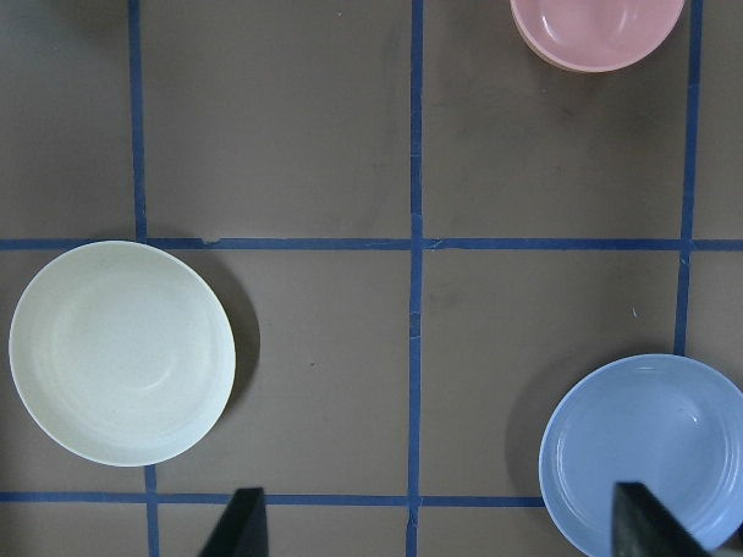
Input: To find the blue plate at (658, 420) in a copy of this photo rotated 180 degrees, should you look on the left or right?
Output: Left.
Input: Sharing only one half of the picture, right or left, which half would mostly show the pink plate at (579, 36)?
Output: Right.
